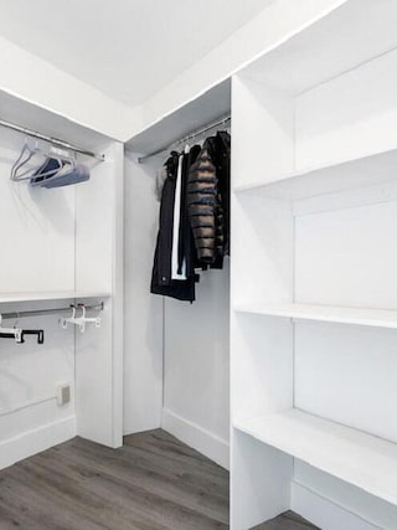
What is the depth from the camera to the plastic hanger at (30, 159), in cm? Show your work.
Opposite edges: (34, 142), (14, 182)
Real size parallel to the image plane ≈ 26.7 cm
Apparent size = √((34 − 14)² + (182 − 142)²) = 45 px
Focal length ≈ 370 px
Depth = focal length × real size ÷ apparent size = 370 × 26.7 ÷ 45 = 219.5 cm
